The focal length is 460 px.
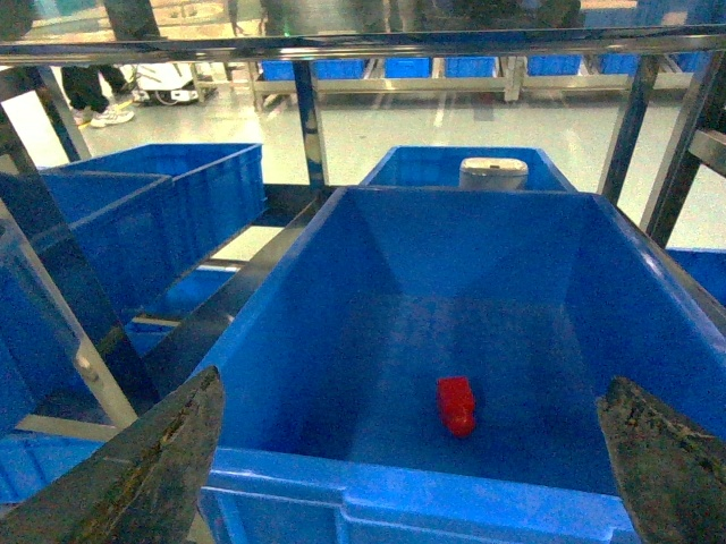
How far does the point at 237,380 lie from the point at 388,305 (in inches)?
14.89

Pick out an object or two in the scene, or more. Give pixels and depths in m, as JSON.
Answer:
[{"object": "red block", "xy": [457, 405], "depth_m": 0.452}]

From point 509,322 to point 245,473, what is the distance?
1.588 ft

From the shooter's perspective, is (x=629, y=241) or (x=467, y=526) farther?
(x=629, y=241)

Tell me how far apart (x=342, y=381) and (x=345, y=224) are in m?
0.209

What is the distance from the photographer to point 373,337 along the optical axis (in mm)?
611

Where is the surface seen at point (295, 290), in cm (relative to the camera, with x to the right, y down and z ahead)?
(-7.3, 0.9, 43.5)

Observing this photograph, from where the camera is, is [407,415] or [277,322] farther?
[407,415]

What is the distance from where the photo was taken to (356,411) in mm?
495

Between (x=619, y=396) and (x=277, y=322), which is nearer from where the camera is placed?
(x=619, y=396)

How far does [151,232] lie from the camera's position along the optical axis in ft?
2.267

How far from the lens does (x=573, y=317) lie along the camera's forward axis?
620 mm

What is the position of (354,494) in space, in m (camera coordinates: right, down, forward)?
(-0.008, 0.101, 0.212)

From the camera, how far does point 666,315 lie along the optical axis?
14.60 inches

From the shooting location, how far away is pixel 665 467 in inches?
3.15

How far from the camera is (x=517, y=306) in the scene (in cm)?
66.6

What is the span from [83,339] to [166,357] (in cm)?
13.2

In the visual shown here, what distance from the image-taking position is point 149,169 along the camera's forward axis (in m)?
1.149
